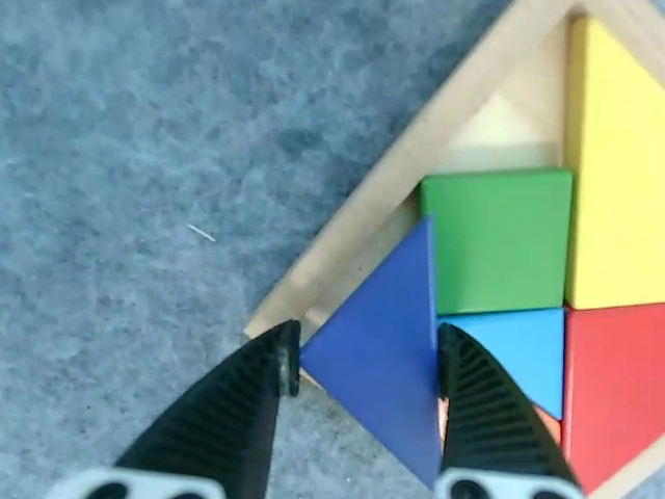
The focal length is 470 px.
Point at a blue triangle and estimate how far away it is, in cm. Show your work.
Pixel: (370, 356)
Edge pixels: (301, 357), (435, 352)
Size in pixels = √((435 − 301)² + (357 − 352)²) = 134 px
True size ≈ 3.2 cm
Distance from the camera = focal length × true size / size in pixels = 470 × 3.2 / 134 = 11.2 cm
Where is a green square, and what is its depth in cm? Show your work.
Pixel: (502, 222)
Edge pixels: (495, 172), (504, 310)
Size in pixels = √((504 − 495)² + (310 − 172)²) = 138 px
True size ≈ 3.5 cm
Distance from the camera = focal length × true size / size in pixels = 470 × 3.5 / 138 = 11.9 cm
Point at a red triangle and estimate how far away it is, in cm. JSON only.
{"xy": [615, 345], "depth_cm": 12.3}
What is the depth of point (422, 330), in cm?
10.8
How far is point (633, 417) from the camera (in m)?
0.130
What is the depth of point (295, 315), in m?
0.124
